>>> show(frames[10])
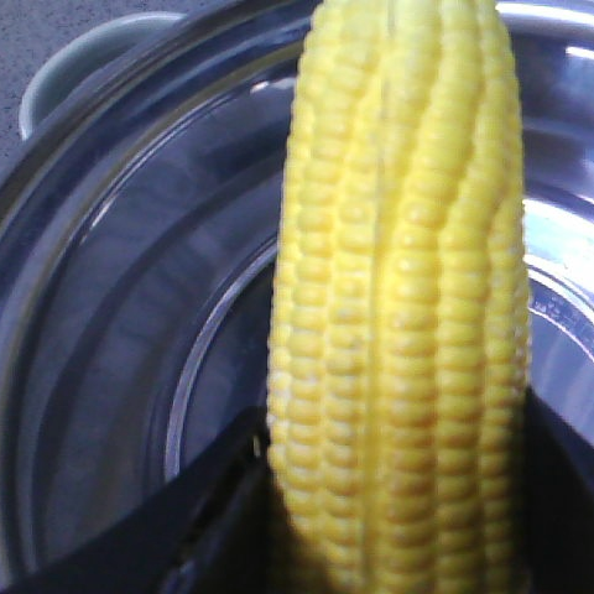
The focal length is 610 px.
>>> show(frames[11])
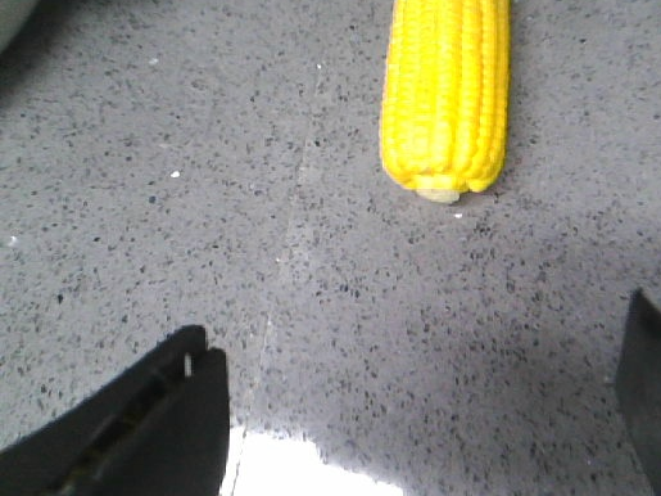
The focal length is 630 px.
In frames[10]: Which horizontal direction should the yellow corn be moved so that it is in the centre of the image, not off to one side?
left
